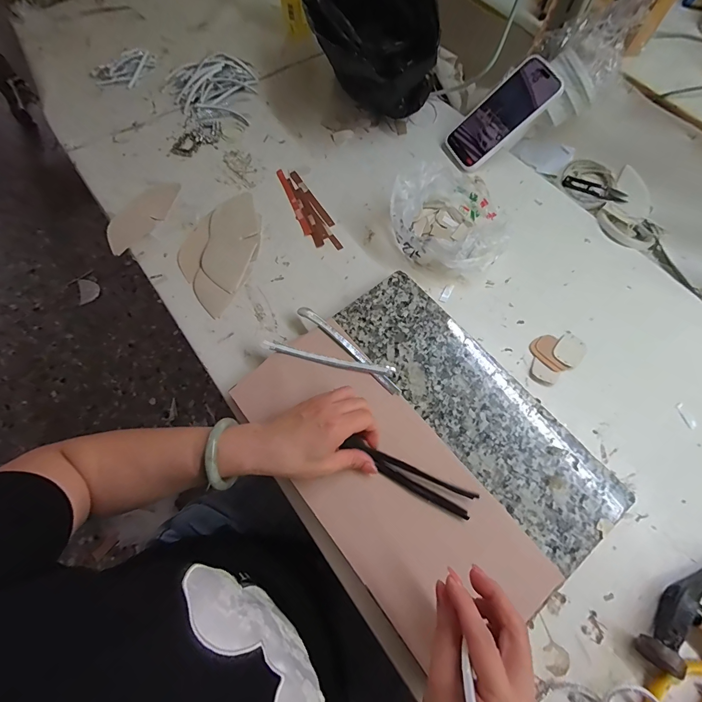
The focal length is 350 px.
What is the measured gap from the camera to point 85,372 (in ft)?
4.00

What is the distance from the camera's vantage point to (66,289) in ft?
4.46

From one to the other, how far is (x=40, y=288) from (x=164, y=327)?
22.01 inches

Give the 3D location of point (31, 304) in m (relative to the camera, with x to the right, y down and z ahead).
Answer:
(-1.179, -0.171, 1.311)

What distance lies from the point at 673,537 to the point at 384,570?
0.32 metres

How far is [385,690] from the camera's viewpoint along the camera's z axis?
0.42 metres

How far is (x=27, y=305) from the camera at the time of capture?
132.2 centimetres

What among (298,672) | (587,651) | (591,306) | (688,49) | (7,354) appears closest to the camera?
(298,672)

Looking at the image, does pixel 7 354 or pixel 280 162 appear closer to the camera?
pixel 280 162

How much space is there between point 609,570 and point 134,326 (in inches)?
56.50

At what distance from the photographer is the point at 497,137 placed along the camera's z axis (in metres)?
0.56

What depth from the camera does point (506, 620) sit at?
26.7 cm

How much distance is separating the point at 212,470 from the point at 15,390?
1.34m

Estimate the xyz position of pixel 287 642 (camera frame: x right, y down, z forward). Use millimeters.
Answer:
(-48, 220, 267)

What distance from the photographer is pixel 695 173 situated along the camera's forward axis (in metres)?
0.52

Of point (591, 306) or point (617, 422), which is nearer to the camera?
point (617, 422)

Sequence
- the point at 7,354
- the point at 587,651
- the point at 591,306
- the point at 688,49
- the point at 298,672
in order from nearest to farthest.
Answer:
the point at 298,672 < the point at 587,651 < the point at 591,306 < the point at 688,49 < the point at 7,354

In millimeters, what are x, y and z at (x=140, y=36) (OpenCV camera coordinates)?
(-469, -701, 790)

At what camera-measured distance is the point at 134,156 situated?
614 mm

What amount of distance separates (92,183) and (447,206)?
1.914 feet

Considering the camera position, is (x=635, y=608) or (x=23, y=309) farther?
(x=23, y=309)

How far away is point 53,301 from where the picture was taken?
1.33 metres

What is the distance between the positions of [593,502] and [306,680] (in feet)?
1.07
